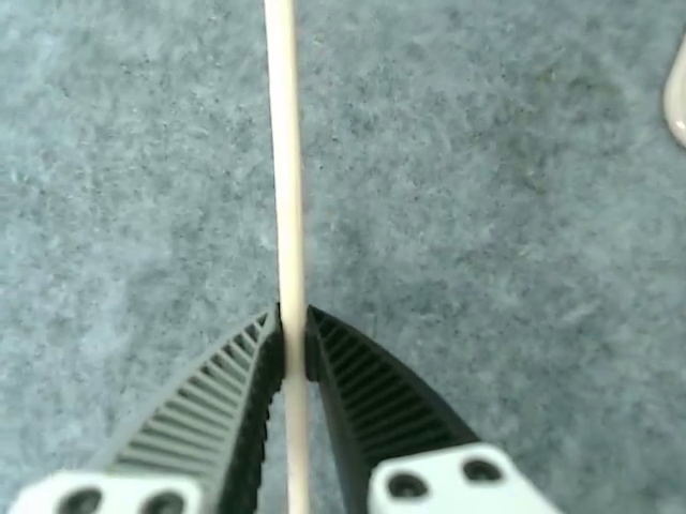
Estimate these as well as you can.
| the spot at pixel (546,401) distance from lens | 0.151 meters |
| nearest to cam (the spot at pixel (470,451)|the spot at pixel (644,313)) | The spot at pixel (470,451) |
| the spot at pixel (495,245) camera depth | 0.153 meters |
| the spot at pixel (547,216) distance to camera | 0.154 meters |
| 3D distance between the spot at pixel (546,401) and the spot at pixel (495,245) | 0.051 meters |
